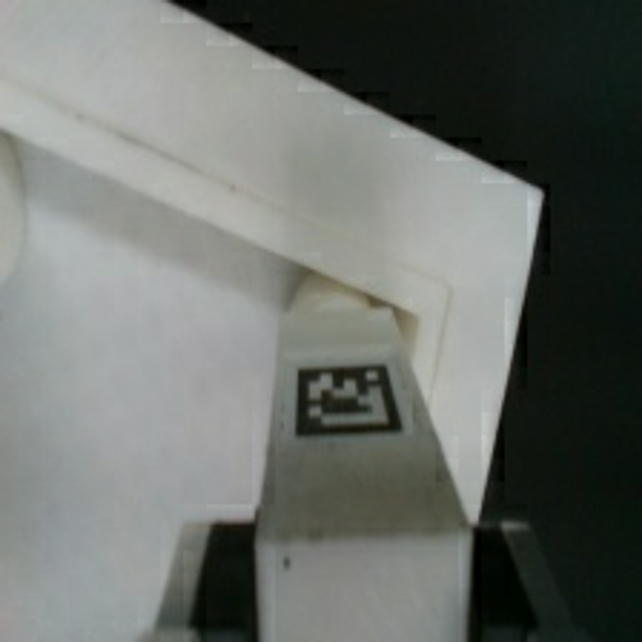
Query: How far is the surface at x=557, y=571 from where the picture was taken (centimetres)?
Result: Somewhere near 17.7 cm.
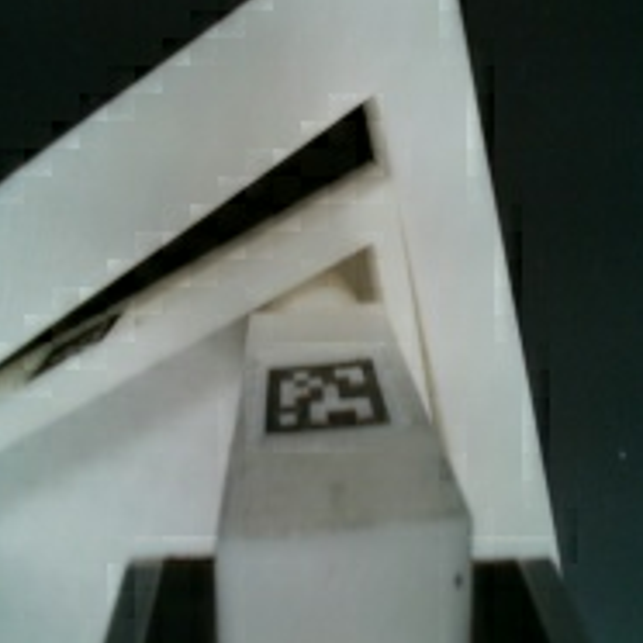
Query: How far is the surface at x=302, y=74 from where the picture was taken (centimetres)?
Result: Somewhere near 12.0 cm.
